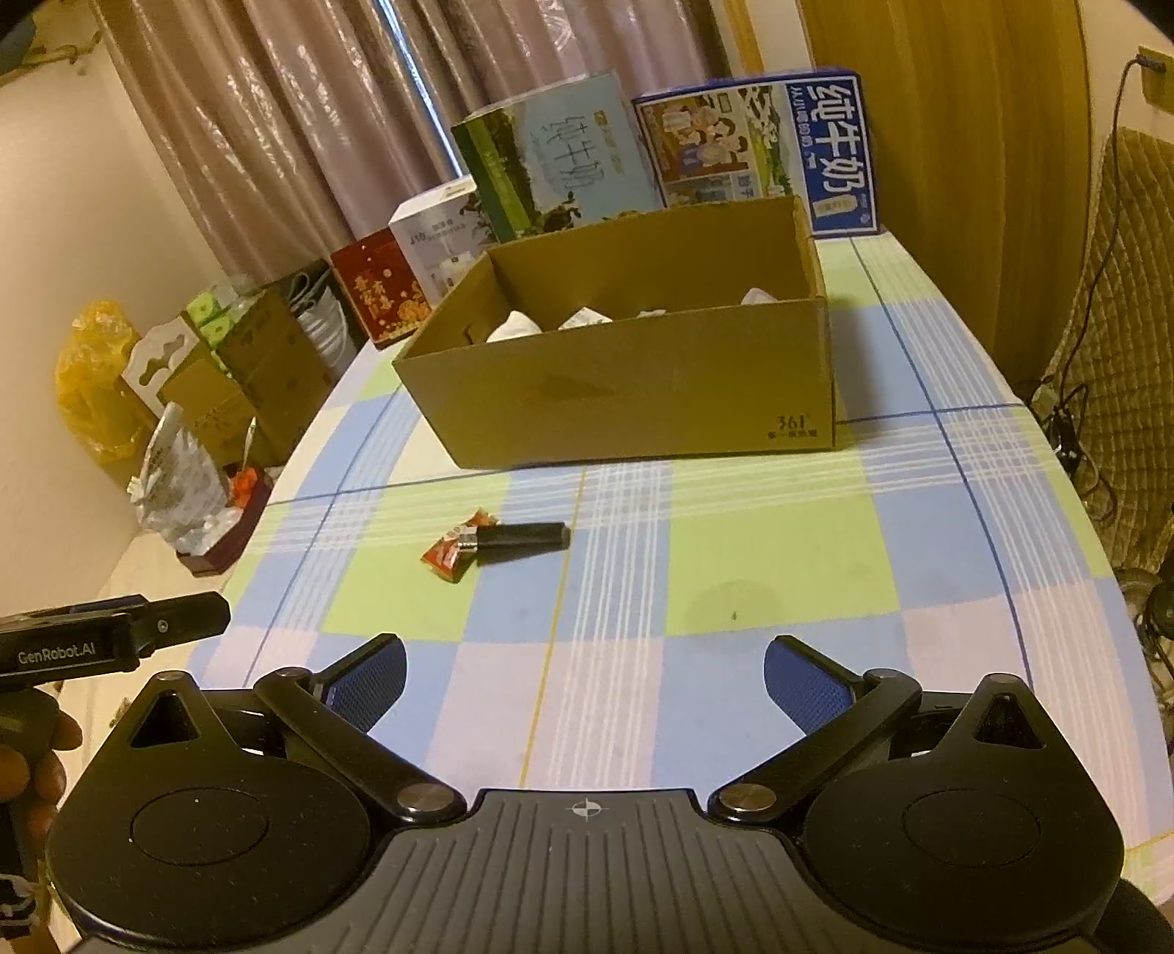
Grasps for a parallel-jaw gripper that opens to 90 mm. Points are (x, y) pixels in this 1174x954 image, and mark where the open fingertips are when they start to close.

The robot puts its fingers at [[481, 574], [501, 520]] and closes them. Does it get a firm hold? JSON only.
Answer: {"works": true}

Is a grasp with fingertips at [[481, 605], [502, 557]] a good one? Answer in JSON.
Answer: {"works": false, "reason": "finger_hits_object"}

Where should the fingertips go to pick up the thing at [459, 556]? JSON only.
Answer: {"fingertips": [[473, 581], [500, 515]]}

